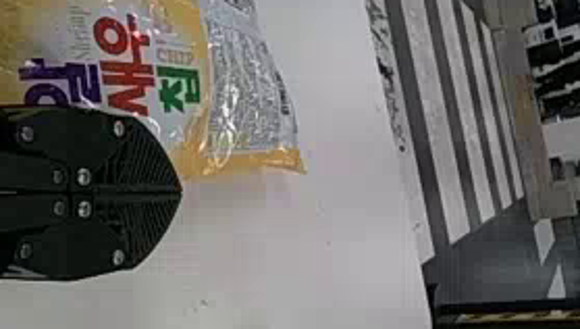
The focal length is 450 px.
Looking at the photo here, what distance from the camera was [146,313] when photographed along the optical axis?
10.43 inches

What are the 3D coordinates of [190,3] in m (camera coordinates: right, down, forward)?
(-0.054, -0.088, 0.255)

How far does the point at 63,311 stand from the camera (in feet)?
0.75

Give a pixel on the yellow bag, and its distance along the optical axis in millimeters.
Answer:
(75,13), 197 millimeters

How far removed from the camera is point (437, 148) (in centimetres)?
316.5

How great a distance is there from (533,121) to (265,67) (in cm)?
754.9

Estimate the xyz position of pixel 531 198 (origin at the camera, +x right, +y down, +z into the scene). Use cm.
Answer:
(327.4, 46.5, 591.7)

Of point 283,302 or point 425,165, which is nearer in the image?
point 283,302

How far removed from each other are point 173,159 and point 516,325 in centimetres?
215.8

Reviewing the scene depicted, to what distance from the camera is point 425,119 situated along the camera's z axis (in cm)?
306.0

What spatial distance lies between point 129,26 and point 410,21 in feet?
10.75

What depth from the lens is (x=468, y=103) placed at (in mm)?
4179

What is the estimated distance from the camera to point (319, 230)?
42.6cm

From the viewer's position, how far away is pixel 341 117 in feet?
1.67

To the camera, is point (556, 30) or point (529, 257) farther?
point (556, 30)

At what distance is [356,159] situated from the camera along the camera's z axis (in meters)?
0.52

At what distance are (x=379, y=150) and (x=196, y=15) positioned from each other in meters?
0.36
